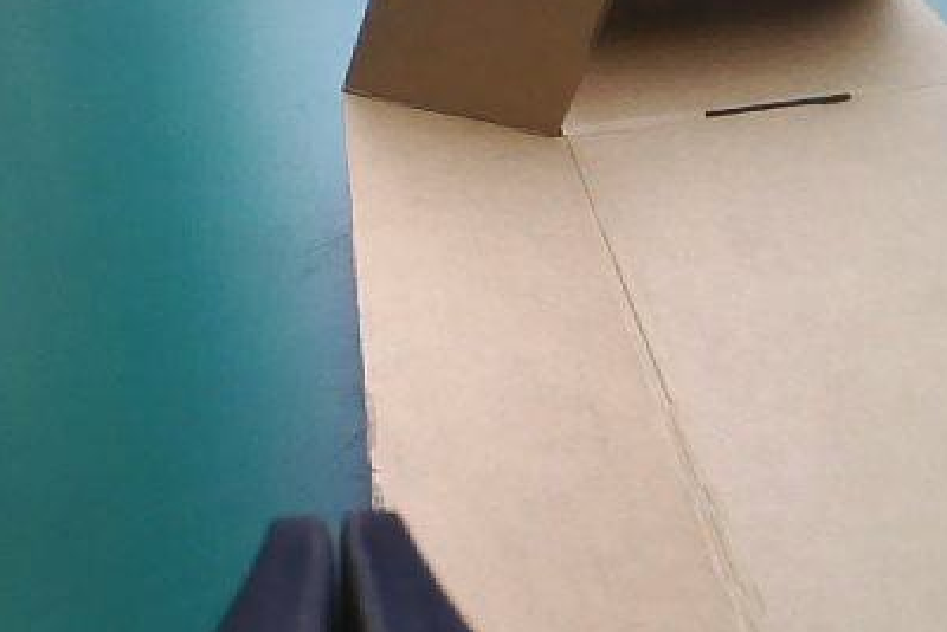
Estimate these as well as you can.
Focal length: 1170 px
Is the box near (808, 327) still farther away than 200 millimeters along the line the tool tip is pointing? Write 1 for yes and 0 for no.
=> 1
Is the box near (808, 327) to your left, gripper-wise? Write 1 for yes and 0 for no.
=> 0
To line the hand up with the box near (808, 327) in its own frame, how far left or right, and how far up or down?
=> 158 millimeters to the right, then 75 millimeters down
